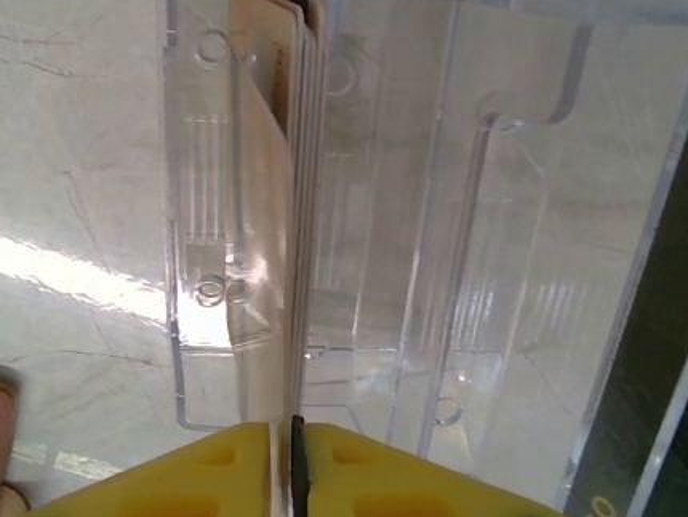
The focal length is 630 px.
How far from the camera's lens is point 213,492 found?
0.228 feet

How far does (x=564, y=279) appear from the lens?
178mm

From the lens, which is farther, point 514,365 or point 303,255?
point 514,365

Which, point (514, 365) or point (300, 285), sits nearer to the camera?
point (300, 285)

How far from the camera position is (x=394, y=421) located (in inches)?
7.62

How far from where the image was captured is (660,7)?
147mm

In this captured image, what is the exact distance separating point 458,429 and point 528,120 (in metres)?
0.096

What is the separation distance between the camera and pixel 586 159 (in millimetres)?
162

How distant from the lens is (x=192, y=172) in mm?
147

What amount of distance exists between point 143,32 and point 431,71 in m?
0.065

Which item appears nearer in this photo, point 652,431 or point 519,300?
point 652,431

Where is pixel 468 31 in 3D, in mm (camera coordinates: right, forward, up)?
(28, 142, 51)

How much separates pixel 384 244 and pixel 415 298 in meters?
0.019

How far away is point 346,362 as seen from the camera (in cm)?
18.0

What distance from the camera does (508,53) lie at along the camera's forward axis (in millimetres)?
146

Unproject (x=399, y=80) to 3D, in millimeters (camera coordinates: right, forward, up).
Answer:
(12, 144, 41)

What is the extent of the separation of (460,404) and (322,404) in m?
0.041
